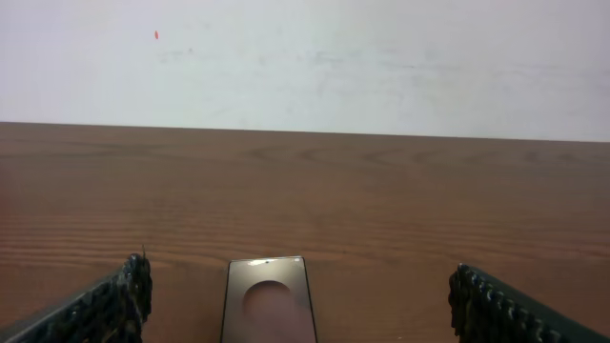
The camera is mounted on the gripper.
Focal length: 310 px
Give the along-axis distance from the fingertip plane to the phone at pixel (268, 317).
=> The phone at pixel (268, 317): 0.116 m.
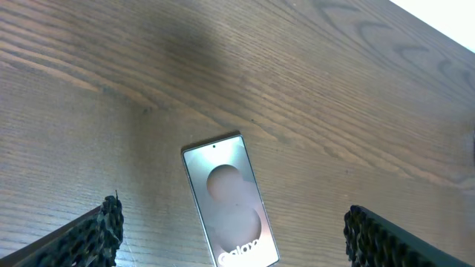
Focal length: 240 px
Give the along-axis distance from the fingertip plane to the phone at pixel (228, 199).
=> The phone at pixel (228, 199): 0.150 m.
